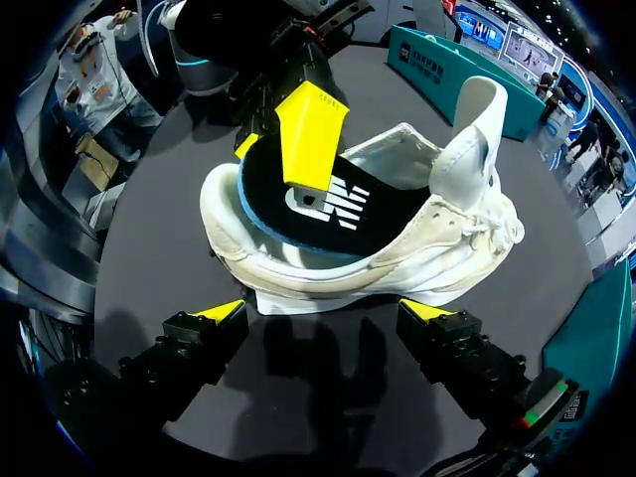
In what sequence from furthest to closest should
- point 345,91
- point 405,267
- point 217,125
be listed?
1. point 345,91
2. point 217,125
3. point 405,267

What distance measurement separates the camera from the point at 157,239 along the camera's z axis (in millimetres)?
201

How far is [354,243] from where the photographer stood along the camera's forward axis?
11.3 cm

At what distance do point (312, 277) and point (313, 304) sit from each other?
68mm

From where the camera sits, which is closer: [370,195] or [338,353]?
[370,195]

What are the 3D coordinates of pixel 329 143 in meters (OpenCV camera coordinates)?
(0.003, -0.035, 0.081)

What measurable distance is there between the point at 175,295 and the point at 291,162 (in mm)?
195

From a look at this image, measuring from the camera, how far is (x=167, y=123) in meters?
0.332

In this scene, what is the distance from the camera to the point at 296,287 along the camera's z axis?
10.6cm

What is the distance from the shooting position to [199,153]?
0.271 m

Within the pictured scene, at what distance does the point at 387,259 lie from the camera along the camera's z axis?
0.317 ft

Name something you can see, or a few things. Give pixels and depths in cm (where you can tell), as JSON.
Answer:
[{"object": "insole", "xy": [348, 213], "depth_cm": 11.6}, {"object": "shoe", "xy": [397, 258], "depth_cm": 9.7}, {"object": "tongue", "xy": [476, 119]}]

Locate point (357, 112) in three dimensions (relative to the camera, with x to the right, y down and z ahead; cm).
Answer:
(5.8, -19.6, 31.3)

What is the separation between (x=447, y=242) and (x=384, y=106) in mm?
331

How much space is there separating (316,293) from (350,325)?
0.248ft

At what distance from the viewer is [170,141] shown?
11.64 inches

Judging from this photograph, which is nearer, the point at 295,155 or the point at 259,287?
the point at 295,155

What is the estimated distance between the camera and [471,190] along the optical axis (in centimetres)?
7.4
